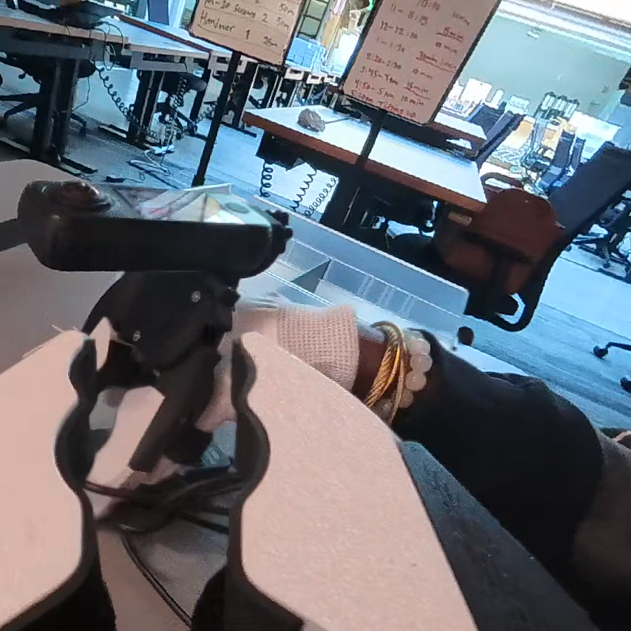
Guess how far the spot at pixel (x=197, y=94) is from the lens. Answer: 513 cm
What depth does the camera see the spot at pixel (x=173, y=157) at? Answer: 442 cm
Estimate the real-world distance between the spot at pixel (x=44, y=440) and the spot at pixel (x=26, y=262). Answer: 51 cm
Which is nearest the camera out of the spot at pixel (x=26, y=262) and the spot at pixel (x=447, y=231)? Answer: the spot at pixel (x=26, y=262)
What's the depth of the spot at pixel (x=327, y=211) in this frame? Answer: 193 cm
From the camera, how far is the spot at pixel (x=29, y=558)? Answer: 6 cm
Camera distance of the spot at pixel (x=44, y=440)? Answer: 8 cm
